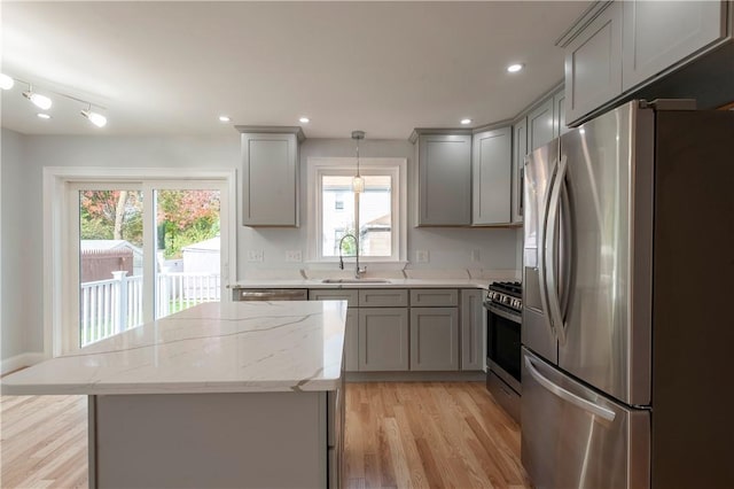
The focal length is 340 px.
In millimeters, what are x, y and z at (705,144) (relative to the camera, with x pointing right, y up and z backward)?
(1165, 345, -1155)

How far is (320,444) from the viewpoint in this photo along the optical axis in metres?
0.94

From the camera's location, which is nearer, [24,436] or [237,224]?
[24,436]

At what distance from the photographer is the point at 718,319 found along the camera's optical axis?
116cm

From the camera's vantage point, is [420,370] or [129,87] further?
[420,370]

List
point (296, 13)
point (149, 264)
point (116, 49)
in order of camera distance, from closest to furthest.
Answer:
1. point (296, 13)
2. point (116, 49)
3. point (149, 264)

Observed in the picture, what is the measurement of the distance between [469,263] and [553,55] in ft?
7.06

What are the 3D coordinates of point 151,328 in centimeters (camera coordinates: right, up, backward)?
(-90, -35, -141)

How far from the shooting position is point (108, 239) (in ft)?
12.1

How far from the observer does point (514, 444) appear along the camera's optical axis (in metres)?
2.14

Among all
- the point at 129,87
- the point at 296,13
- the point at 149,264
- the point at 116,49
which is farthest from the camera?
the point at 149,264

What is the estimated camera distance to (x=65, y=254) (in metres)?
3.66

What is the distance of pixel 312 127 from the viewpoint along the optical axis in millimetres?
3322

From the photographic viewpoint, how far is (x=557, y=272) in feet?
4.71

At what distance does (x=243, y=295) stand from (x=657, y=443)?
293 centimetres

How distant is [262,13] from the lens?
1.65 metres

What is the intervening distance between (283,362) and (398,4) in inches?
64.7

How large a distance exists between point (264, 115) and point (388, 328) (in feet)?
7.32

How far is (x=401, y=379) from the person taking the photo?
10.4 feet

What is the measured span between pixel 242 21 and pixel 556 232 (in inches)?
71.9

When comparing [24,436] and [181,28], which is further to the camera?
[24,436]

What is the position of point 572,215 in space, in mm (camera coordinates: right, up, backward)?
(849, 121, -1387)

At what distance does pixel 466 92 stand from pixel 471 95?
0.09m
